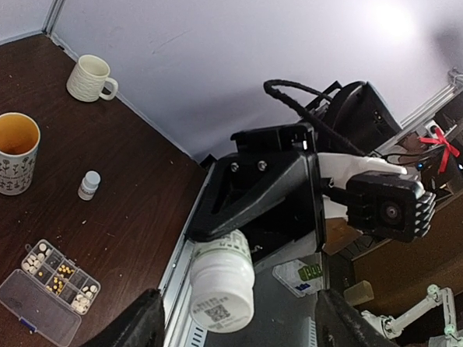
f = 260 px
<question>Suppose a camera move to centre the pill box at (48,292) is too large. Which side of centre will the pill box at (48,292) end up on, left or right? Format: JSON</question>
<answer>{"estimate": "right"}</answer>
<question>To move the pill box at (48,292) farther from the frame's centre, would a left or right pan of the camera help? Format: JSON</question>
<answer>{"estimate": "right"}</answer>
